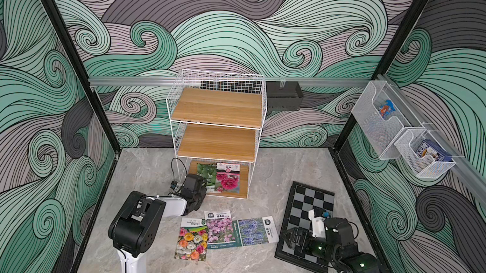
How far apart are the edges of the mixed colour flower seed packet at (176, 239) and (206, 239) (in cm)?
11.8
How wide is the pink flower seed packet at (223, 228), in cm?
13.5
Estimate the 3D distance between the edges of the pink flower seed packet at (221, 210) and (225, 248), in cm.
15.9
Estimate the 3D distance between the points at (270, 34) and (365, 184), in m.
0.770
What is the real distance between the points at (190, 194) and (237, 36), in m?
0.602
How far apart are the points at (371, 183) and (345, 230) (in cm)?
56.0
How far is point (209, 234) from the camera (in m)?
0.921
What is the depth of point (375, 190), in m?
0.988
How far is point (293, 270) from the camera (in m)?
0.838
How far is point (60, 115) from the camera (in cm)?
83.9
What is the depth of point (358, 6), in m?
0.774
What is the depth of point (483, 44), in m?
0.586
